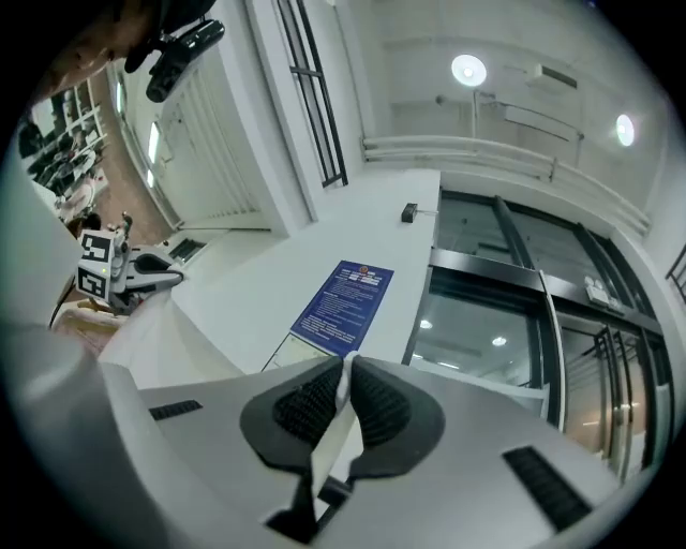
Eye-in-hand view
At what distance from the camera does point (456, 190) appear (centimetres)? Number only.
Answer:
217.4
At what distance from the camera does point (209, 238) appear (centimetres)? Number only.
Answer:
227.6
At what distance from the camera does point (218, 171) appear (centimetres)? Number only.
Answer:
147.0
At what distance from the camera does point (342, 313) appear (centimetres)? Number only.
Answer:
66.1
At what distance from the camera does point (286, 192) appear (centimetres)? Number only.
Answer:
114.6
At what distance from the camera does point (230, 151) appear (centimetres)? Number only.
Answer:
119.3
